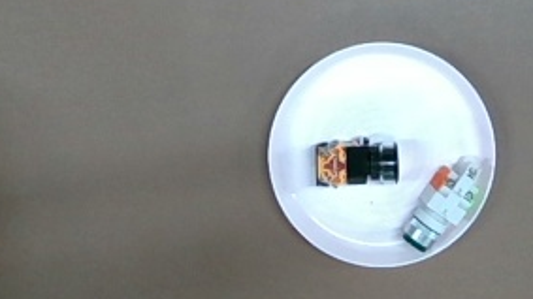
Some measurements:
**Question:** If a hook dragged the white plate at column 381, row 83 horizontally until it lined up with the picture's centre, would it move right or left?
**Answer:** left

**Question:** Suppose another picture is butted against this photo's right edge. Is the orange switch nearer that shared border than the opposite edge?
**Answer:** yes

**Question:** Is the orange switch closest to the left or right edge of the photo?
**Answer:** right

